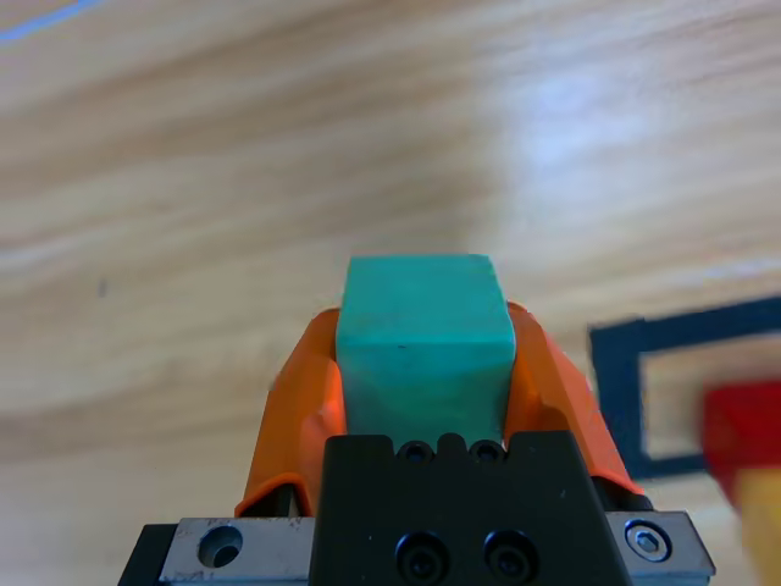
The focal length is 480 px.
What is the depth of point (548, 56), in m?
0.137
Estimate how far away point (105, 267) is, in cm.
18.5
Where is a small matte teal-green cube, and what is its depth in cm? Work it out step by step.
Location: (421, 336)
Opposite edges: (337, 352), (515, 352)
Size in the image = 515 − 337 = 178 px
Real size ≈ 3.9 cm
Distance = focal length × real size ÷ size in the image = 480 × 3.9 ÷ 178 = 10.5 cm
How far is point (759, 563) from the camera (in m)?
0.172
